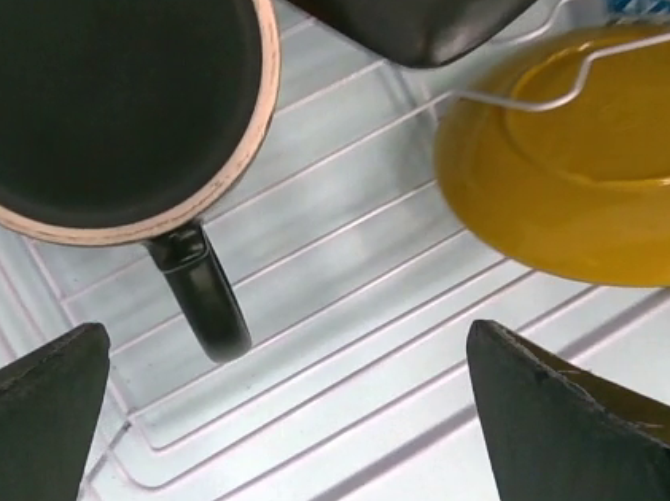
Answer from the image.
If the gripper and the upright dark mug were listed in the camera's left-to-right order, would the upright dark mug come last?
no
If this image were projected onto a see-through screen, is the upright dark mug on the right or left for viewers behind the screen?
right
